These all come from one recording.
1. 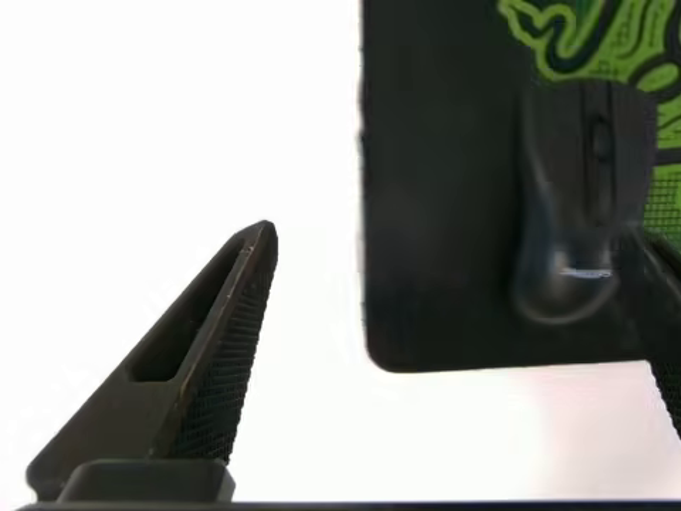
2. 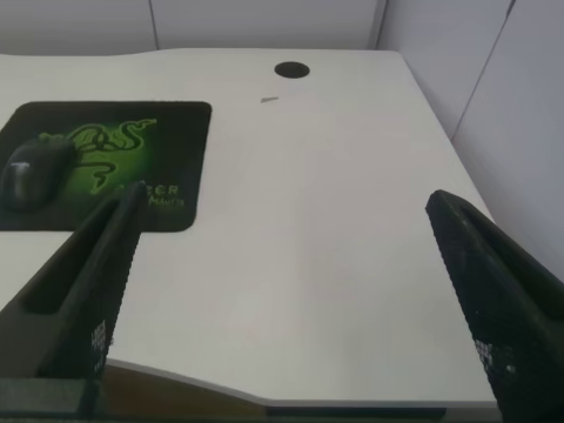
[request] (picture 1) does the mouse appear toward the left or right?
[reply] Right
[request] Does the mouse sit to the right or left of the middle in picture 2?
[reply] Left
